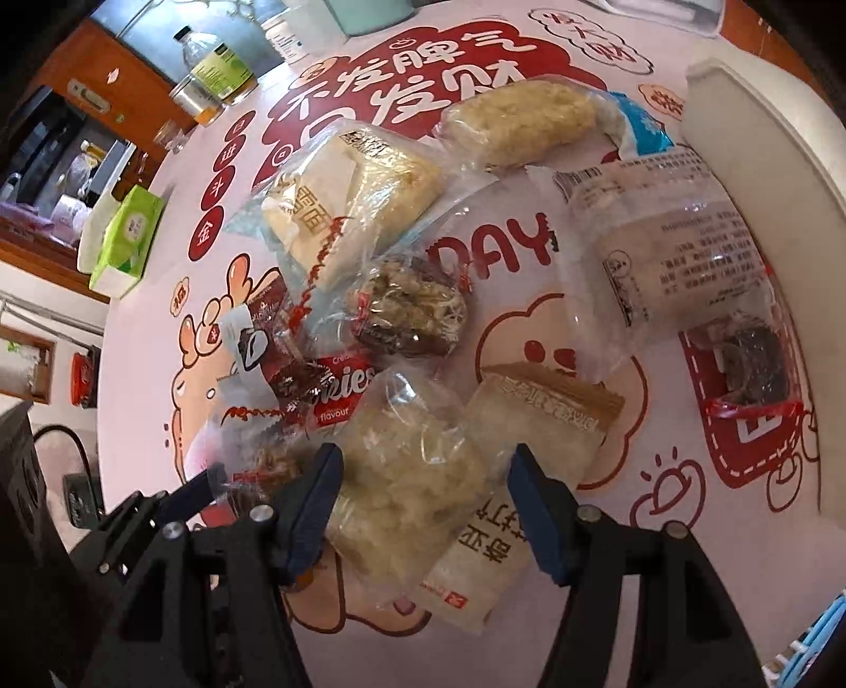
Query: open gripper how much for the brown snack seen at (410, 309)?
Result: ~5.2 centimeters
